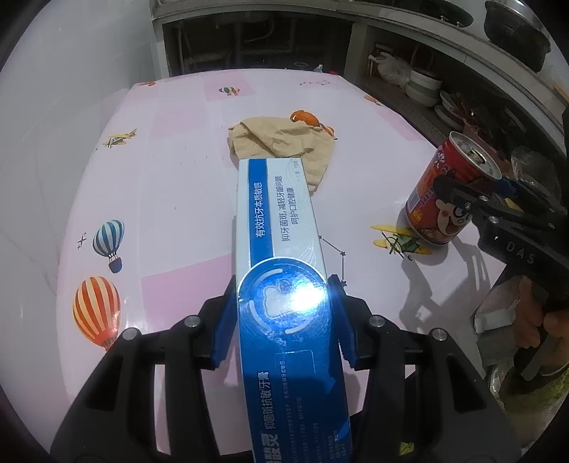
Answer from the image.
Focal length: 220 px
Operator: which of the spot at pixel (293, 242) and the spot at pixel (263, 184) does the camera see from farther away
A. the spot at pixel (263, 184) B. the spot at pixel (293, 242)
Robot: A
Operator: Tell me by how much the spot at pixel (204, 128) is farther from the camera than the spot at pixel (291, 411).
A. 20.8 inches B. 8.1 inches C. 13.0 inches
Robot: B
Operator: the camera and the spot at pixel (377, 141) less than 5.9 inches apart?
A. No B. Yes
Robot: A
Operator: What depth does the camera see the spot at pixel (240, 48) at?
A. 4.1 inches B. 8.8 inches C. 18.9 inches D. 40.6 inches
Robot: D
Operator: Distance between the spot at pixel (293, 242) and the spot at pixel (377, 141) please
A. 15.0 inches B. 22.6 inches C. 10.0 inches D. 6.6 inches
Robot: C
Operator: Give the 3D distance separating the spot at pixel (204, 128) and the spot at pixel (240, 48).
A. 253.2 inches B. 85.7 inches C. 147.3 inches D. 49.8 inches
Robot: D
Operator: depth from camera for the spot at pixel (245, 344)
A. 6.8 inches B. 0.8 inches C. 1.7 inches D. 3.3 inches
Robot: D
